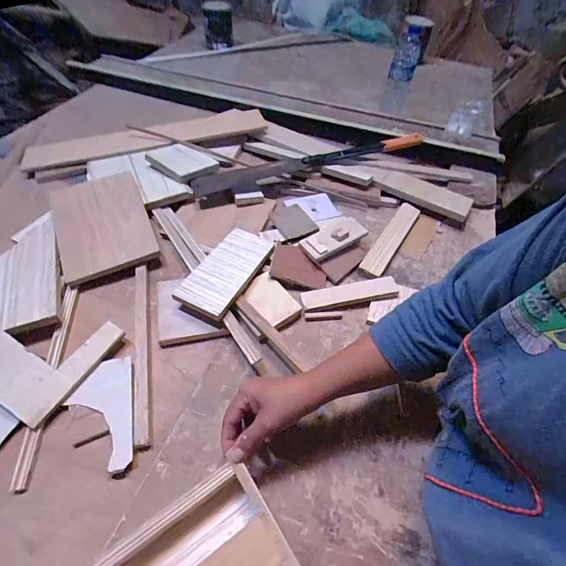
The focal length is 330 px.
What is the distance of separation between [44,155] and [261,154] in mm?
514

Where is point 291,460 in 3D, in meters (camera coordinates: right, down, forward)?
(0.011, 0.230, 0.429)

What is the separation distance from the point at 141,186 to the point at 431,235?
0.620 m

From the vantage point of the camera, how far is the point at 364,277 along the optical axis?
61.7cm

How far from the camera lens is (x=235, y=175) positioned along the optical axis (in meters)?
0.752

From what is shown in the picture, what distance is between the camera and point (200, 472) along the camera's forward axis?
420mm

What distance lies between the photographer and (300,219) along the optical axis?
67.1cm

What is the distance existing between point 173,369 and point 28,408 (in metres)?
0.184

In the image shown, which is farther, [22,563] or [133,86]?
[133,86]

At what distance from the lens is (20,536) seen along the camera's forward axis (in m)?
0.368

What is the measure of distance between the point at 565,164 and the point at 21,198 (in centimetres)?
177.7

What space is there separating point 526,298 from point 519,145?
157.4 cm

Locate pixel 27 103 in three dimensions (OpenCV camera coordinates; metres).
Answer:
(-1.169, -0.822, 1.516)

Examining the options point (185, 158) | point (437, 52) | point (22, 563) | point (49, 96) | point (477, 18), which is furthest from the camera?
point (49, 96)

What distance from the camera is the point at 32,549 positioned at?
0.361 m

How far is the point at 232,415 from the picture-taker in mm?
390

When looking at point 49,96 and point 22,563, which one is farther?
point 49,96

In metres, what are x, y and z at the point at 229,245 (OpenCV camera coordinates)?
(-0.097, -0.068, 0.604)

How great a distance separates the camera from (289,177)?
75.6 centimetres

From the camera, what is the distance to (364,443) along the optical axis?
0.444 m

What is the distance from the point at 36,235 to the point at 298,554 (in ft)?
2.128

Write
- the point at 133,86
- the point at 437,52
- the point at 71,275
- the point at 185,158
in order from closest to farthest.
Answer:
the point at 71,275
the point at 185,158
the point at 133,86
the point at 437,52
